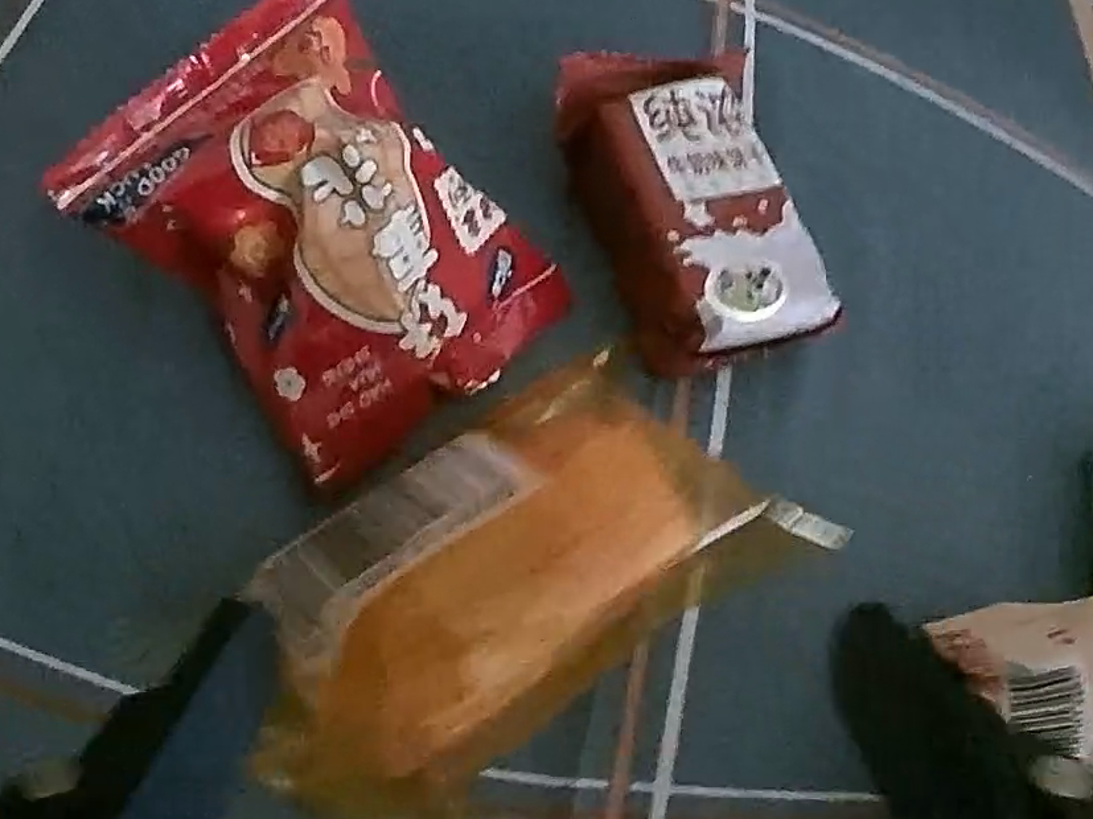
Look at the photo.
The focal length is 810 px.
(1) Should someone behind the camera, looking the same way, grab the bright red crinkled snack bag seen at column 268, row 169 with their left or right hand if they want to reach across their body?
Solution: Right
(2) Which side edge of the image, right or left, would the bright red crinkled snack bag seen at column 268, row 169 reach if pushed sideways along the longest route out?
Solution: Right
